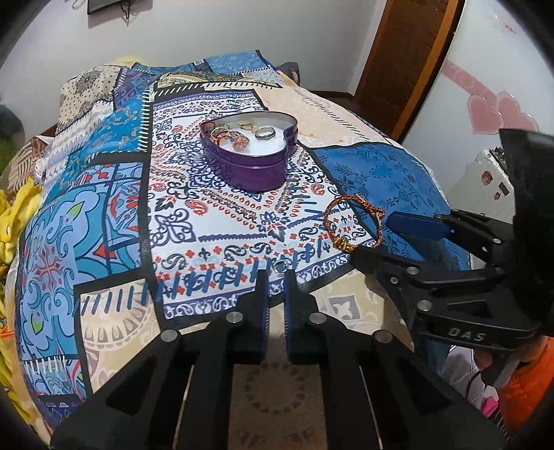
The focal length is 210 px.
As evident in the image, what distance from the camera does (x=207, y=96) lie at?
0.909 feet

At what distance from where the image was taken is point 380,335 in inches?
2.55

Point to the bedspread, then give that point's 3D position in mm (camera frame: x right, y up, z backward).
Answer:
(103,215), at (-119, 5, -110)

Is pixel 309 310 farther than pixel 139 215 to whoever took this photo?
No

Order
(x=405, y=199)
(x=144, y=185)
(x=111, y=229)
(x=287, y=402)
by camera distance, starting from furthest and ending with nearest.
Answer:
(x=405, y=199), (x=144, y=185), (x=111, y=229), (x=287, y=402)

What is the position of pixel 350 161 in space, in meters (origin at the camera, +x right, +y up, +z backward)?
(0.081, 0.068, -0.220)

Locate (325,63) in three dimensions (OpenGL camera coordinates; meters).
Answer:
(0.442, 1.462, -1.516)

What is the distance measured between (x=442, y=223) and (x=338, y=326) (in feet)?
0.44

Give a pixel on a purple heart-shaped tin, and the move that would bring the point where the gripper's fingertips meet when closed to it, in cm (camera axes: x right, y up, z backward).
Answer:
[250,152], offset (-2.2, 9.4, -4.1)

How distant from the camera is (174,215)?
12.8cm

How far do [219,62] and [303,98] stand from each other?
0.52 meters

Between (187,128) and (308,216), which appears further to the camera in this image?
(187,128)

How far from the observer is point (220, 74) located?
0.33 m

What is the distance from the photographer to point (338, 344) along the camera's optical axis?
63 mm

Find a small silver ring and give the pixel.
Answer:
(278, 265)

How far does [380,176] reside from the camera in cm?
20.9

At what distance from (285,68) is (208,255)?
1587 millimetres

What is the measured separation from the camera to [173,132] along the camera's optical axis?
231 millimetres

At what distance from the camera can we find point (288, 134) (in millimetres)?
187

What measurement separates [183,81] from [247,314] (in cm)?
37.4
